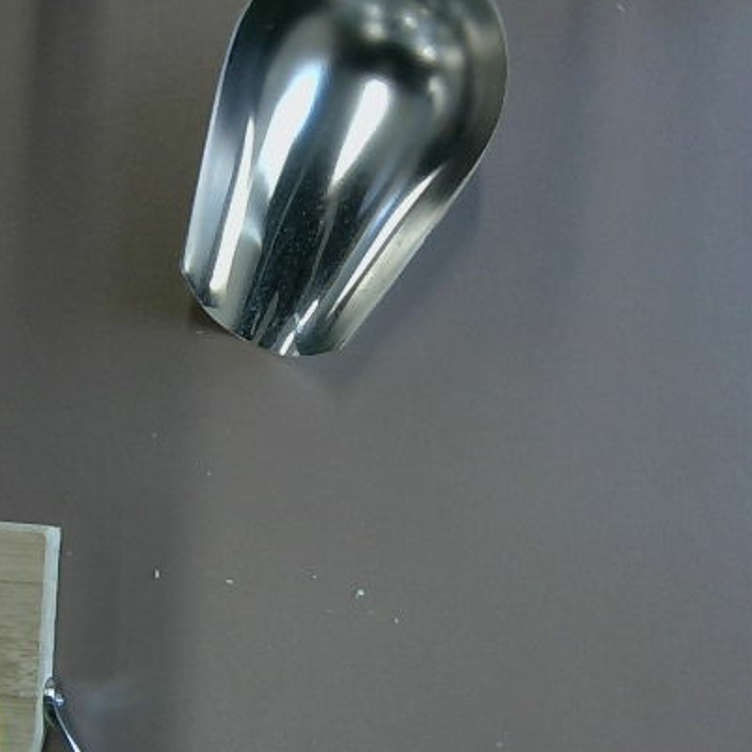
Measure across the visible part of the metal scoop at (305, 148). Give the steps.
Physical span: about 9.1 cm
Opposite edges: (211, 125), (459, 187)
Apparent span = sqrt((459 - 211)^2 + (187 - 125)^2) = 256 px
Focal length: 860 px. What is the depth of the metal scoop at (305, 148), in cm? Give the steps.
Distance = focal length * physical span / apparent span = 860 * 9.1 / 256 = 30.6 cm
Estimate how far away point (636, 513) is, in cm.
33.9
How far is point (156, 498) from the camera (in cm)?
34.8
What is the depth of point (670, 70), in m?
0.34
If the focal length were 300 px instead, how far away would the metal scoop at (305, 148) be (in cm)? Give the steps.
Distance = focal length * physical span / apparent span = 300 * 9.1 / 256 = 10.7 cm
